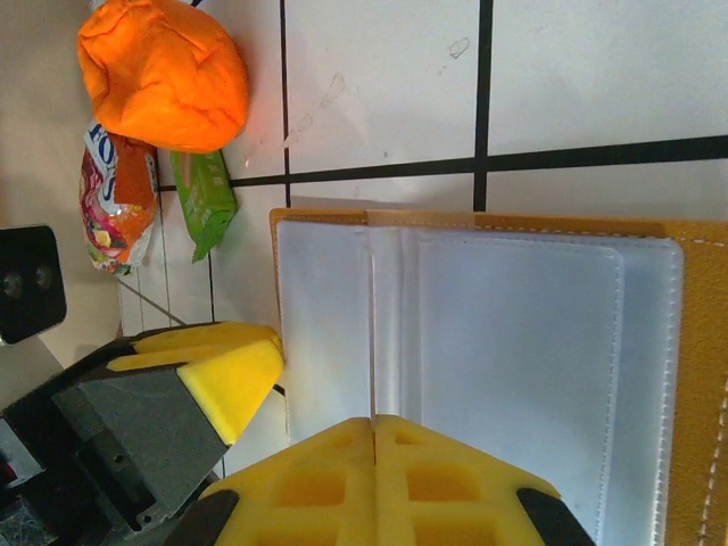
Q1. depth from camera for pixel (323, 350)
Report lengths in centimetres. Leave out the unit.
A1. 16.2

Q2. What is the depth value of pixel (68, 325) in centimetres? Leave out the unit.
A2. 57.5

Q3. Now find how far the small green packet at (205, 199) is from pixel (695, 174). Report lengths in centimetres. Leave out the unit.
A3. 20.3

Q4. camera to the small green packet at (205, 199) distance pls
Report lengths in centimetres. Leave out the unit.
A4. 22.6

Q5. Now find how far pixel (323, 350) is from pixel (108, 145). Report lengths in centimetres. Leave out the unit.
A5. 27.2

